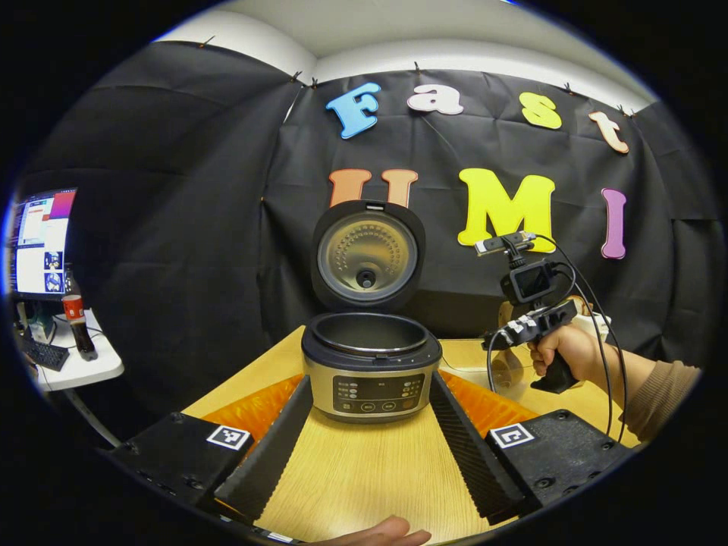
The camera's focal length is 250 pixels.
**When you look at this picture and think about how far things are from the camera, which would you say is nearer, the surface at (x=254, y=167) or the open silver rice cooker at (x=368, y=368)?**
The open silver rice cooker at (x=368, y=368).

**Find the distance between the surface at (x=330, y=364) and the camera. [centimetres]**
Roughly 25.7 cm.

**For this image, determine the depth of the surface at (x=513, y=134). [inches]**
Roughly 22.3 in.

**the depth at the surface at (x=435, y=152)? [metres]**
Roughly 0.682 m.

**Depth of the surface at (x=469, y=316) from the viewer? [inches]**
Roughly 27.1 in.

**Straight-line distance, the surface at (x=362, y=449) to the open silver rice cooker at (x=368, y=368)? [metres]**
Roughly 0.131 m.

